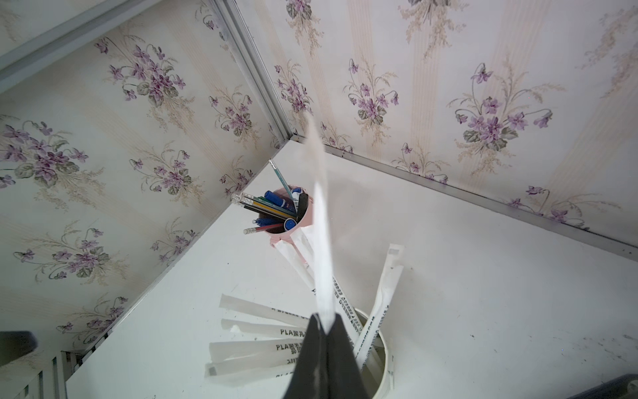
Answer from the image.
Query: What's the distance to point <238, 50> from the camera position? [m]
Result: I'd estimate 0.548 metres.
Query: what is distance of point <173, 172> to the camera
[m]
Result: Approximately 0.546 metres.
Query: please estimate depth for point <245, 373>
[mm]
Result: 190 millimetres.
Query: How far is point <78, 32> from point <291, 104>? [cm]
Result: roughly 41.0 centimetres
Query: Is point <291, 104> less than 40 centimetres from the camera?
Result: Nope
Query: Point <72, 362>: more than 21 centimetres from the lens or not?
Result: Yep
